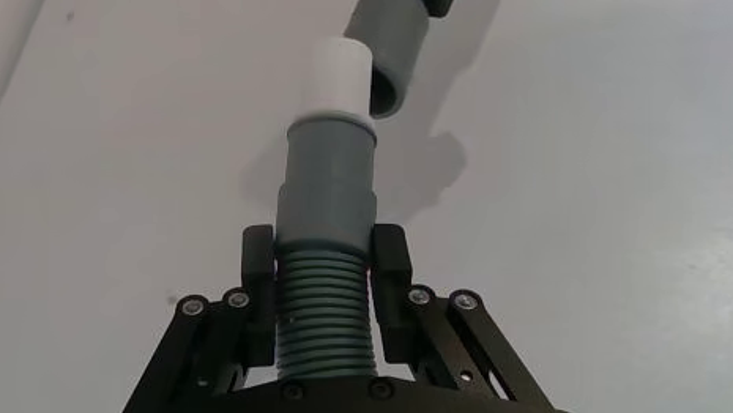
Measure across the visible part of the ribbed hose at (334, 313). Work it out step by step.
Real span ≈ 2.2 cm
Endpoints: (278, 313), (368, 313)
Apparent span = 368 - 278 = 90 px
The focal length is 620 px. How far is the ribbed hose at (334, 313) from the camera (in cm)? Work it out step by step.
Distance = focal length · real span / apparent span = 620 · 2.2 / 90 = 15.2 cm
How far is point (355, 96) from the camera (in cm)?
17.6
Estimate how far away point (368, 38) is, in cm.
20.2
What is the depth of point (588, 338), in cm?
25.3
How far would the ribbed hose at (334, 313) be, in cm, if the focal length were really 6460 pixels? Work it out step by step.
Distance = focal length · real span / apparent span = 6460 · 2.2 / 90 = 157.9 cm
